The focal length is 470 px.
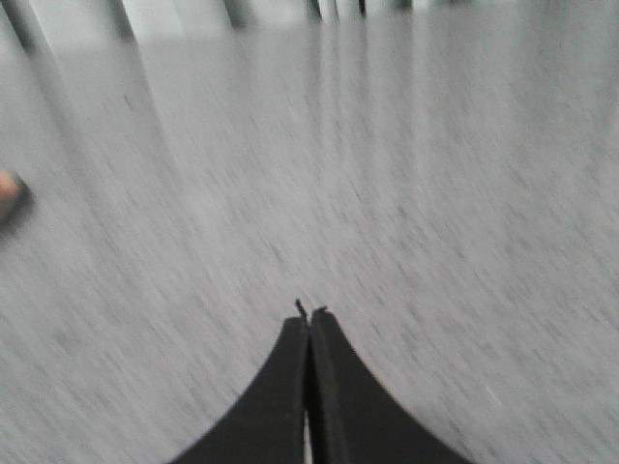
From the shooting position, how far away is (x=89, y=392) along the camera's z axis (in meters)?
0.18

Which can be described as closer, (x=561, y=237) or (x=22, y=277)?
(x=561, y=237)

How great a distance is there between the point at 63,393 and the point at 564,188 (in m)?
0.25

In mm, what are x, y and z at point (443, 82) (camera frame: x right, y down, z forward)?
(109, -116, 397)

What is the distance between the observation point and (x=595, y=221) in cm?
22.5

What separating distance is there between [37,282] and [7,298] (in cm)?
1.5

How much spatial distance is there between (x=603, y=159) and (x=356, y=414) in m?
0.26

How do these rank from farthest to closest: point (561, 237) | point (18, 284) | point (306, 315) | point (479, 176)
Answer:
1. point (479, 176)
2. point (18, 284)
3. point (561, 237)
4. point (306, 315)

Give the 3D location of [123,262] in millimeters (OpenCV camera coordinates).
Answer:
(-99, 21, 247)

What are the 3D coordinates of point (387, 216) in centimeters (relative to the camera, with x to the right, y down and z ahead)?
(3.9, -0.3, 25.0)

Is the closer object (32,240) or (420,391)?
(420,391)

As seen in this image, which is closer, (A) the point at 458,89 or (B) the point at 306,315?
(B) the point at 306,315

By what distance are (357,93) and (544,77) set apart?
148 mm

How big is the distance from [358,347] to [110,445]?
0.305ft

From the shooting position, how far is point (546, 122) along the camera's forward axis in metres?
0.32

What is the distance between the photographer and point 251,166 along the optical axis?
0.32 metres

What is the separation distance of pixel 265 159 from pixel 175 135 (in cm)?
9.6

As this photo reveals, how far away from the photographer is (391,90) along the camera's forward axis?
0.40 m

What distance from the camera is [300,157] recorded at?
319 mm

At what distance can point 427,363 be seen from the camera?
172 millimetres

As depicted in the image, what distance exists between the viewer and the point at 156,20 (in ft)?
2.00

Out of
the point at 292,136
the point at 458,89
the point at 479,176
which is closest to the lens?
the point at 479,176

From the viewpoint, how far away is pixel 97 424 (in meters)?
0.17
